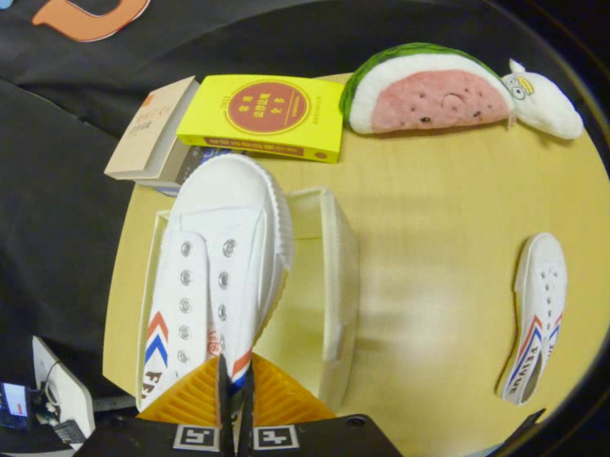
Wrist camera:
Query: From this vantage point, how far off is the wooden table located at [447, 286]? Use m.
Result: I'd say 0.292 m.
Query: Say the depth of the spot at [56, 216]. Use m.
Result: 0.550 m or so.
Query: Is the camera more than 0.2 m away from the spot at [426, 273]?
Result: yes
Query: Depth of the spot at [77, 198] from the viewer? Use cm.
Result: About 61.3 cm from the camera.
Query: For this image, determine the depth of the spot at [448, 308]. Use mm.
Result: Close to 280 mm.
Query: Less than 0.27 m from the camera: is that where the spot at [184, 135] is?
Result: no
